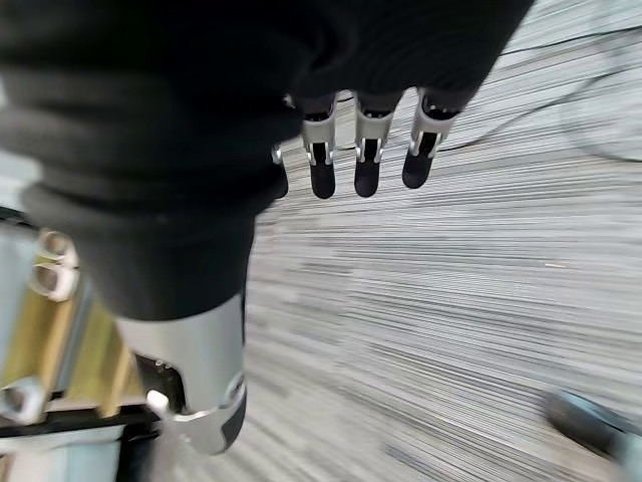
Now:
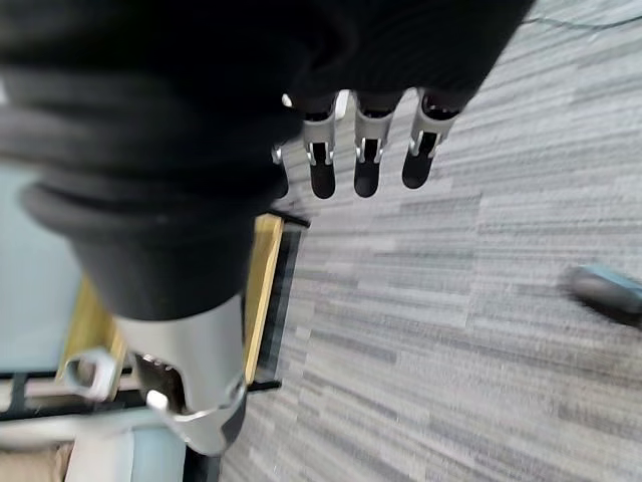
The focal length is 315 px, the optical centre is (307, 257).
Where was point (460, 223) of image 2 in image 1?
[341, 286]
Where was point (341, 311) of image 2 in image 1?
[255, 348]
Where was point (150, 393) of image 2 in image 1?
on the gripper
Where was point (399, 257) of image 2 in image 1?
[300, 307]
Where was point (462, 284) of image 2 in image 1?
[337, 337]
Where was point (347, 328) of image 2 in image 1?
[258, 364]
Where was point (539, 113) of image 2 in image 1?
[397, 207]
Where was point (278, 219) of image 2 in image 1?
hidden
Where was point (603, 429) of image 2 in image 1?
[408, 464]
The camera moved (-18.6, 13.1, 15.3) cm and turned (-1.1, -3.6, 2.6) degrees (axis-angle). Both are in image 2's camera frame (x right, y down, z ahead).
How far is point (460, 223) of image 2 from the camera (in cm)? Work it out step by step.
Same point in image 1: (341, 286)
Lens distortion: small
With the camera's turn undone = (341, 286) rotated by (1.1, 3.6, -2.6) degrees = (362, 278)
Shift in x = 362 - 460 = -98 px
Pixels from centre = 362 - 307 = 55 px
Depth = (focal length * move right - pixels from centre * move ahead) / shift = (315 * (-18.6) - 55 * 15.3) / (-98) = (-5859 - 841.5) / (-98) = -6700.5 / (-98) = 68.4 cm
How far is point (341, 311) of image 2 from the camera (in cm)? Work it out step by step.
Same point in image 1: (255, 348)
Lens distortion: small
With the camera's turn undone = (255, 348) rotated by (1.1, 3.6, -2.6) degrees = (279, 343)
Shift in x = 279 - 341 = -62 px
Pixels from centre = 279 - 307 = -28 px
Depth = (focal length * move right - pixels from centre * move ahead) / shift = (315 * (-18.6) - (-28) * 15.3) / (-62) = (-5859 - (-428.4)) / (-62) = -5430.6 / (-62) = 87.6 cm
